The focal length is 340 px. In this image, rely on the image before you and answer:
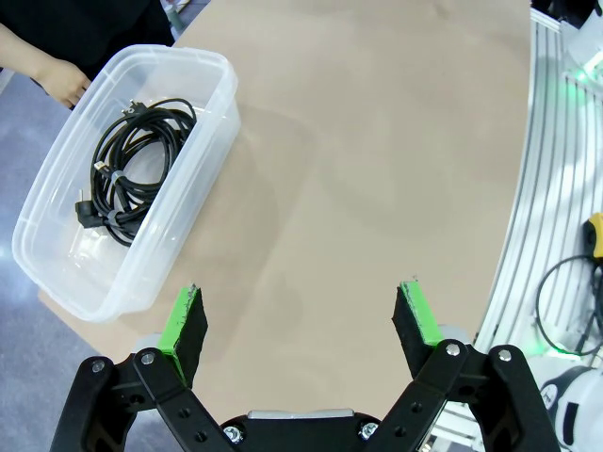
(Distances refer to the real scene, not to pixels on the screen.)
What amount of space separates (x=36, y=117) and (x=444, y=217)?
2.547 meters

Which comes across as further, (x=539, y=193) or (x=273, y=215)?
(x=539, y=193)

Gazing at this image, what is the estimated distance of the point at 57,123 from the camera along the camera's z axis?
1695mm

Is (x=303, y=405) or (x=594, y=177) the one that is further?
(x=594, y=177)

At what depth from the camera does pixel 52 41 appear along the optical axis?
50.6cm

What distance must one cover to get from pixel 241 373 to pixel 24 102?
2744 millimetres

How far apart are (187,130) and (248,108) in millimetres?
95

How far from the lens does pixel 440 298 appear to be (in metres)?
0.371

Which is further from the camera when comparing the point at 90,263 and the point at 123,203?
the point at 90,263

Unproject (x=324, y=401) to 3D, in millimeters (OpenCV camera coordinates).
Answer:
(27, 195, 357)

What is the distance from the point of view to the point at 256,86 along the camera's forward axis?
47.4 centimetres

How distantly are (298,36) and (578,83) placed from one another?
67.8 centimetres

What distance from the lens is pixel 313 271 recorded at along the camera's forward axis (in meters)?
0.397

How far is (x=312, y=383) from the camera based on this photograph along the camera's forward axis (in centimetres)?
36.4

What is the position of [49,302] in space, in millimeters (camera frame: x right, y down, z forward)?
(-399, 113, 429)

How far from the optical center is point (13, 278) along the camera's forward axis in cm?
145.6

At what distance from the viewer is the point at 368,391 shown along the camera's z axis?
1.163ft
